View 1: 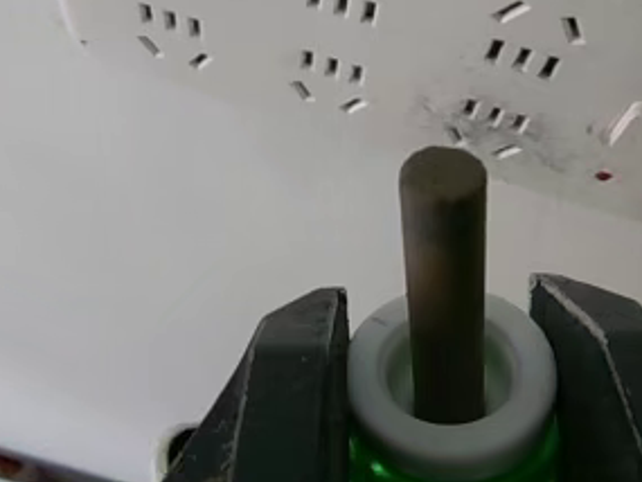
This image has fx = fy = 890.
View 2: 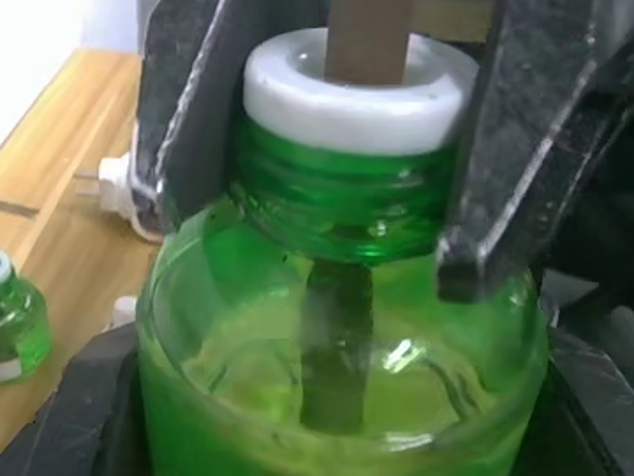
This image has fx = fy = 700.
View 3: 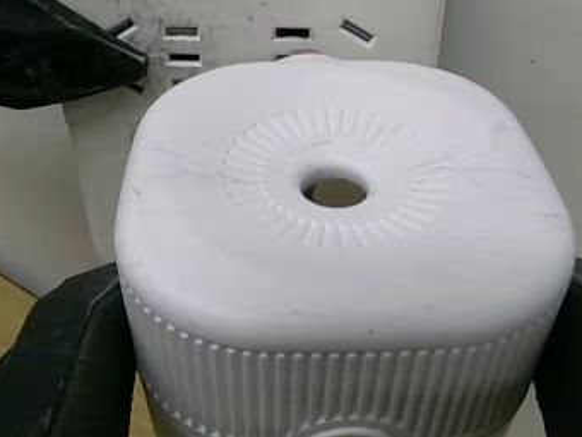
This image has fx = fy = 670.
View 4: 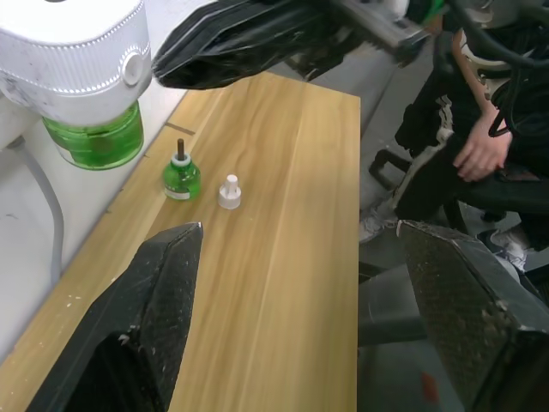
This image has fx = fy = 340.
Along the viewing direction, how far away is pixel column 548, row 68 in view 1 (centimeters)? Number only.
19.4
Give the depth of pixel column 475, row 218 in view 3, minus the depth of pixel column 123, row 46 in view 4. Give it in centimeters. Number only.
-4.4
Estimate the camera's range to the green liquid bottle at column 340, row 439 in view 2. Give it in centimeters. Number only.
6.5
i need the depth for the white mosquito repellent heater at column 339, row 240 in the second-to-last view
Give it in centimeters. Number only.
7.8
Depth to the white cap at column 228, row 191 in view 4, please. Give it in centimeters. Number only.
39.0
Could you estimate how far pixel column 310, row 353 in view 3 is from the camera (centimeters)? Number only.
7.2
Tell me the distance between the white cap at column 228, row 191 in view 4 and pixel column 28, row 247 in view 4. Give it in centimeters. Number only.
19.3
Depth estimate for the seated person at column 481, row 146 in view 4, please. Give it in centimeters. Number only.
78.9
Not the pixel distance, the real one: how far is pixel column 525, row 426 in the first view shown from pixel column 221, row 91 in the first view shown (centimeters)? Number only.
17.7
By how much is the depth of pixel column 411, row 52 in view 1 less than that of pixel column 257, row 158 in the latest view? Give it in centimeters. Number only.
26.6
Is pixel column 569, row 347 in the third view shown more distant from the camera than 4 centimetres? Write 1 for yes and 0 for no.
1
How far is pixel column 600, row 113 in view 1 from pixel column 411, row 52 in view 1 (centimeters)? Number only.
4.7
